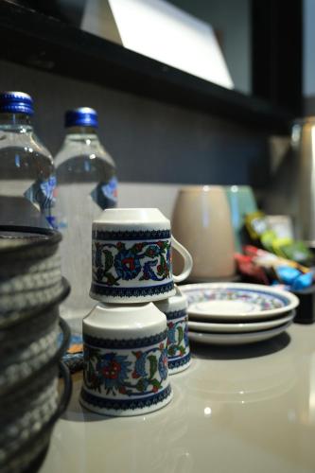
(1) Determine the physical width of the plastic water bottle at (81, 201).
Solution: 5.5 centimeters
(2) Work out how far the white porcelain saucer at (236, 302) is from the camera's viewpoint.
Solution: 69.2 centimeters
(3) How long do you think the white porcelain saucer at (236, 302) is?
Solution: 10.4 centimeters
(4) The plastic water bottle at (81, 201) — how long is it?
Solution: 20.2 centimeters
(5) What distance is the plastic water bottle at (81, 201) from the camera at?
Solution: 68.7 centimeters
